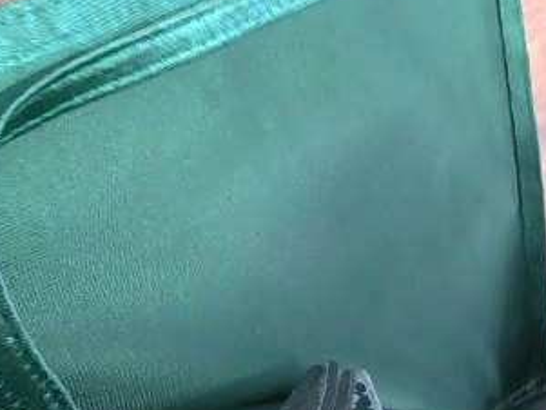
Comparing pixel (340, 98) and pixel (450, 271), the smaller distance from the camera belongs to pixel (340, 98).
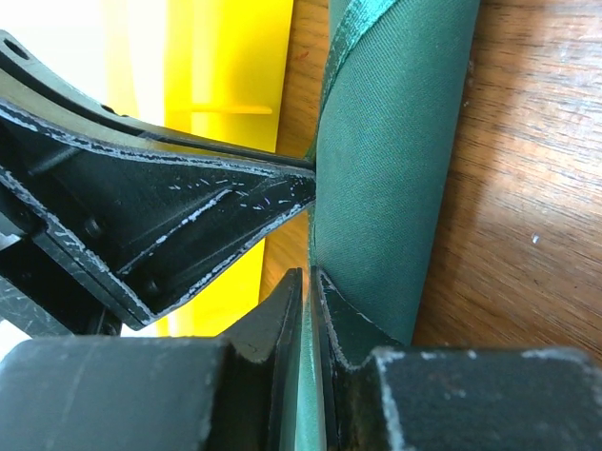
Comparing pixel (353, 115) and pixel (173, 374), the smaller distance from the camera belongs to pixel (173, 374).
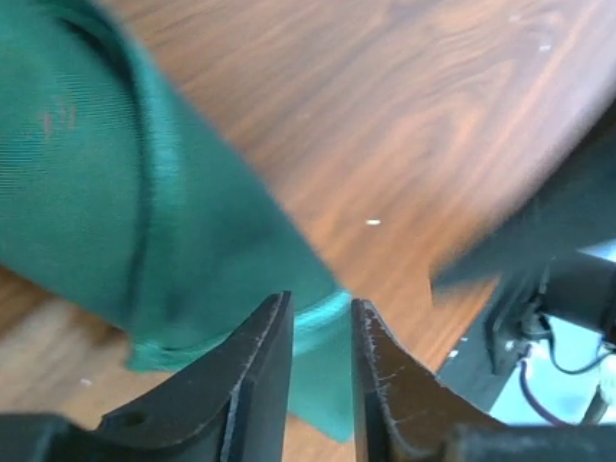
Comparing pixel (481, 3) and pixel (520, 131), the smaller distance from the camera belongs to pixel (481, 3).
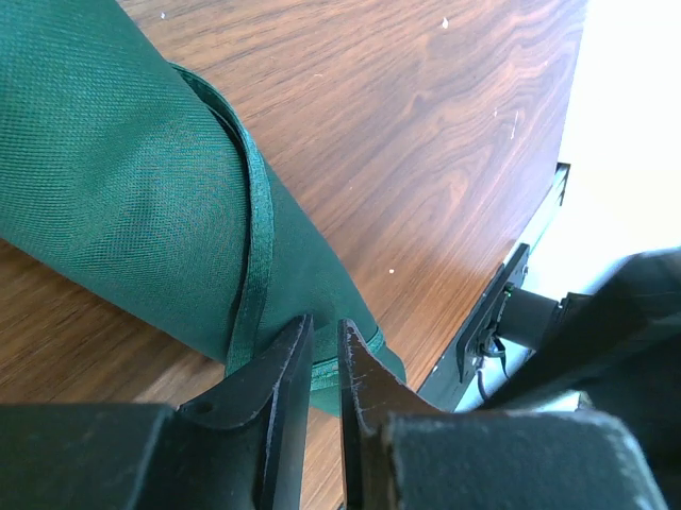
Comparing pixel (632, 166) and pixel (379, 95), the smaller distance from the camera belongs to pixel (379, 95).
